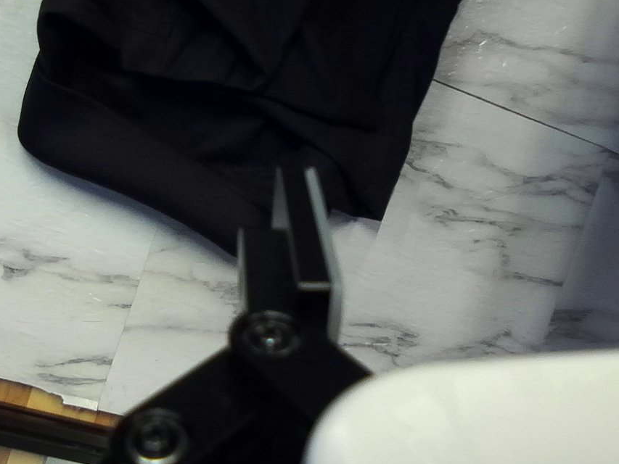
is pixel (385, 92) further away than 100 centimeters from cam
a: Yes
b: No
b
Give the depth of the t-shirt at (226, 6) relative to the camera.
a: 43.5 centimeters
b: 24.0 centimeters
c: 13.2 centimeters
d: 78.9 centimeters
a
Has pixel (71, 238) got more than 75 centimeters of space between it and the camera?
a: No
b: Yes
a
